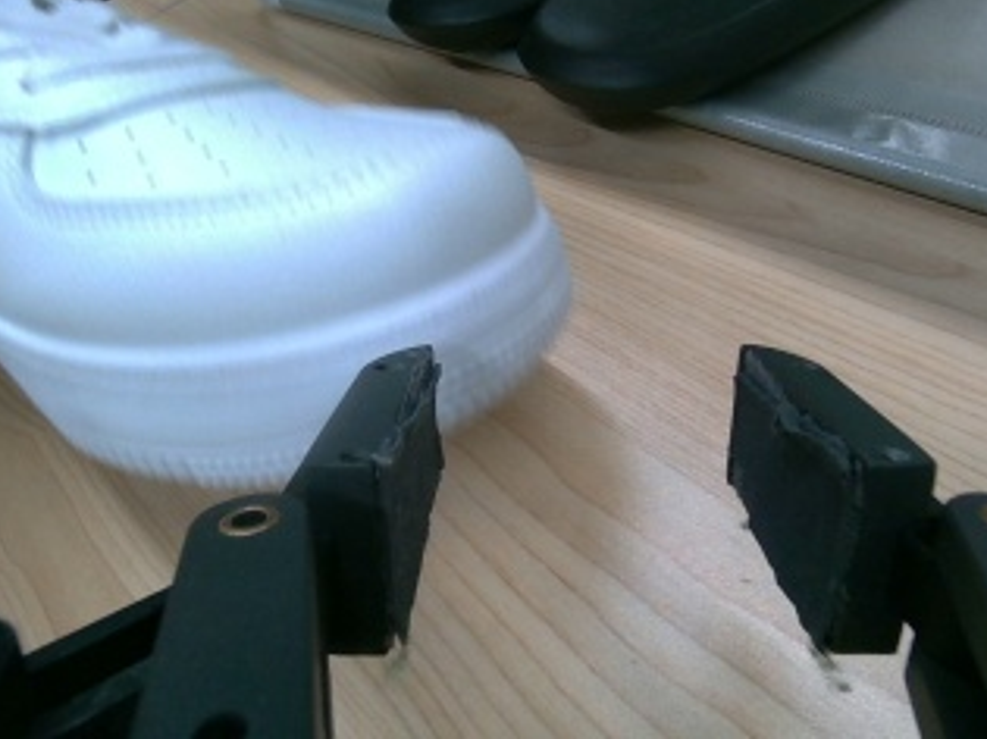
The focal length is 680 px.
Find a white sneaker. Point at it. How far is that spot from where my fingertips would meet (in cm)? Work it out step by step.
Where the fingertips would meet: at (584, 402), depth ≈ 11.2 cm
White sneaker: at (180, 236), depth ≈ 11.2 cm
Forward = object depth - fingertip depth = 11.2 - 11.2 = 0.0 cm
Right of the fingertips ≈ -6.7 cm
Down from the fingertips ≈ -2.7 cm
Distance = √(forward² + right² + down²) = √(0.0² + (-6.7)² + (-2.7)²) = 7.2 cm
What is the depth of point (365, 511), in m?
0.070
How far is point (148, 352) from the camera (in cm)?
11.8
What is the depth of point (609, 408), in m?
0.186
